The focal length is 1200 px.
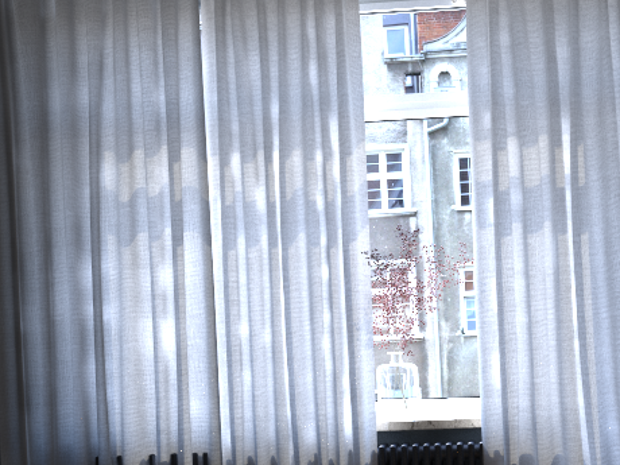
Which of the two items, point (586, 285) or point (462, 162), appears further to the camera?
point (462, 162)

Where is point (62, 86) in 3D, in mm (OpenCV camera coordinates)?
(-1024, -601, 5214)

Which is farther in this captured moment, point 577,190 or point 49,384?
point 49,384

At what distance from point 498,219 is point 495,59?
0.64 metres

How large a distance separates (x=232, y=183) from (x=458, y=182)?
1001 mm

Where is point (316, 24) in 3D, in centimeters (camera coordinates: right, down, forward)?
(3, -85, 501)

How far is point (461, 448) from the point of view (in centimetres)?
482

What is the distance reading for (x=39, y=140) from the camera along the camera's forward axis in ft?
17.1

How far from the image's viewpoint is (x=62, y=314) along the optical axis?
17.0 ft

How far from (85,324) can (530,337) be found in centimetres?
187

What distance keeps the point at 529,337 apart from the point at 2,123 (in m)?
2.39

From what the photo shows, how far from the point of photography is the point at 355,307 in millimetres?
4885

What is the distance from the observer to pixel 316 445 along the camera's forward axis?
4914 millimetres

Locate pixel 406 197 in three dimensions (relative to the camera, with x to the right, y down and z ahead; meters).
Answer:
(0.43, -0.15, 5.31)

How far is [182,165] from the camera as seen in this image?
514 centimetres

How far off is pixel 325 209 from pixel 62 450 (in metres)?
1.52

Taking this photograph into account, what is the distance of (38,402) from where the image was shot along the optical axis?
5.18 metres

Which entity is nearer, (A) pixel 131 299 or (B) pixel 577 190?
(B) pixel 577 190

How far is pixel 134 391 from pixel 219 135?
3.68 feet

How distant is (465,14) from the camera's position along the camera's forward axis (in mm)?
5327

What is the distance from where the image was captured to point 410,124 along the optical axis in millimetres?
5331
